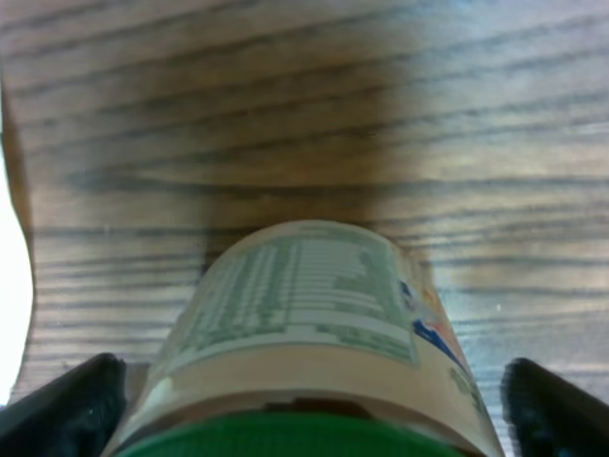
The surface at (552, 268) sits 107 mm from the camera.
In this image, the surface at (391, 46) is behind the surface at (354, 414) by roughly 39 mm.
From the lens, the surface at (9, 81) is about 96 mm away.
